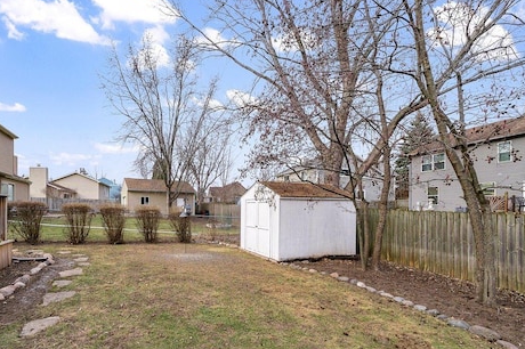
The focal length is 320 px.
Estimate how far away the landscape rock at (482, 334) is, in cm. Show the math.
Edges: (470, 326), (499, 339)
Real size ≈ 37.3 cm
Size in pixels = √((499 - 470)² + (339 - 326)²) = 32 px
Distance from the camera = focal length × real size / size in pixels = 320 × 37.3 / 32 = 373.0 cm
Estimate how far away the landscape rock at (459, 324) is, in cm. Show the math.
Edges: (447, 320), (469, 326)
Real size ≈ 29.8 cm
Size in pixels = √((469 - 447)² + (326 - 320)²) = 23 px
Distance from the camera = focal length × real size / size in pixels = 320 × 29.8 / 23 = 414.6 cm
